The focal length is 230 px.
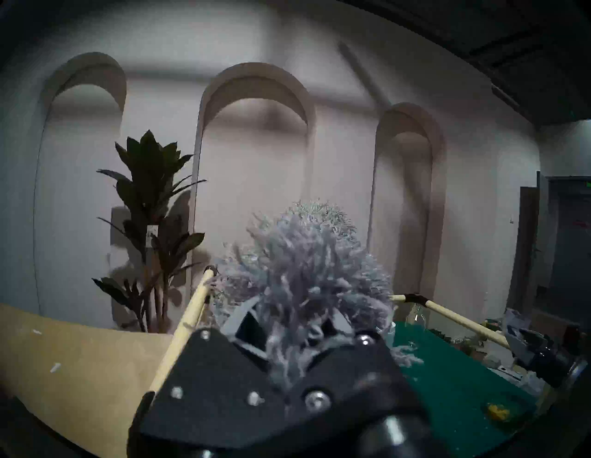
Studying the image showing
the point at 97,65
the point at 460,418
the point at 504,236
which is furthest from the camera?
the point at 504,236

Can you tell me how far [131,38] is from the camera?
1194 mm

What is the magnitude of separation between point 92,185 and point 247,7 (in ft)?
5.583

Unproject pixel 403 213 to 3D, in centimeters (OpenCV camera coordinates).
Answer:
(105.2, -12.9, 202.3)

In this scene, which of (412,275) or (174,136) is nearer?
(174,136)

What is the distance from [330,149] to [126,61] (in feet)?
5.027

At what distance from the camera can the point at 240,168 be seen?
1647 millimetres

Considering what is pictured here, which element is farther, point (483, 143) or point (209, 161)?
point (483, 143)

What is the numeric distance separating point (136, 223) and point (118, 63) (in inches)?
44.14

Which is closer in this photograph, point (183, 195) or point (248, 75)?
point (183, 195)

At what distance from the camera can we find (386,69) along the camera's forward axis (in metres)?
1.681

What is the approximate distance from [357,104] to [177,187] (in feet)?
4.666

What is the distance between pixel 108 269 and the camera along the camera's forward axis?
1440mm

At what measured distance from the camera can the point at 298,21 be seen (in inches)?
58.01

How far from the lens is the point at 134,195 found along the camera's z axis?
109.5 cm

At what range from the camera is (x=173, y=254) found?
1332 mm

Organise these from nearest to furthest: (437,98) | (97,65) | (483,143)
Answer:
(97,65) < (437,98) < (483,143)

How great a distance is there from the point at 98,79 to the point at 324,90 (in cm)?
169.6

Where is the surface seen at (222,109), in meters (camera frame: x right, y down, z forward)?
(-0.496, -0.870, 1.582)

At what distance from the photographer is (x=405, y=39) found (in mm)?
1712

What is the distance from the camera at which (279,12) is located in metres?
1.431

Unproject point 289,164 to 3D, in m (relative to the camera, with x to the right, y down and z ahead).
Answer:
(-0.009, -0.491, 1.729)

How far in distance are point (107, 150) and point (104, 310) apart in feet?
3.775
